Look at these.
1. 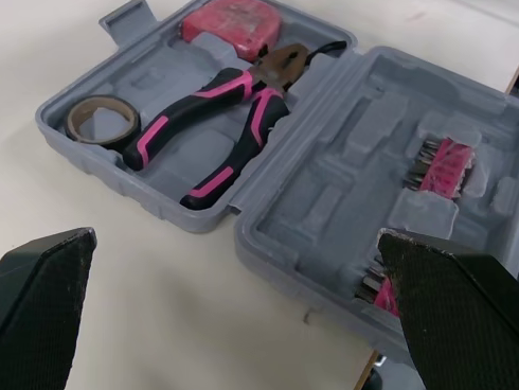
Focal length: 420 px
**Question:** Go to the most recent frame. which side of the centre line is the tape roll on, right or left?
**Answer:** Left.

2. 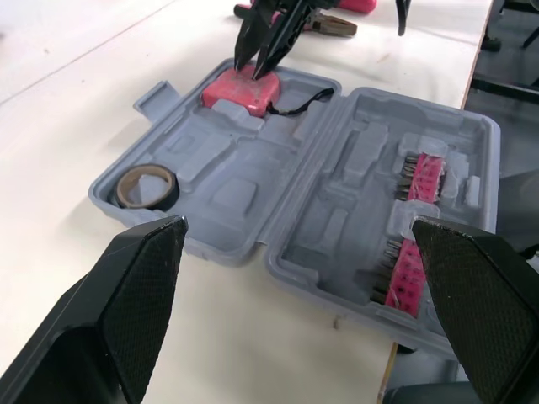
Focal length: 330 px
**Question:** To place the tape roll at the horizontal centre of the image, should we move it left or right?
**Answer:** Right.

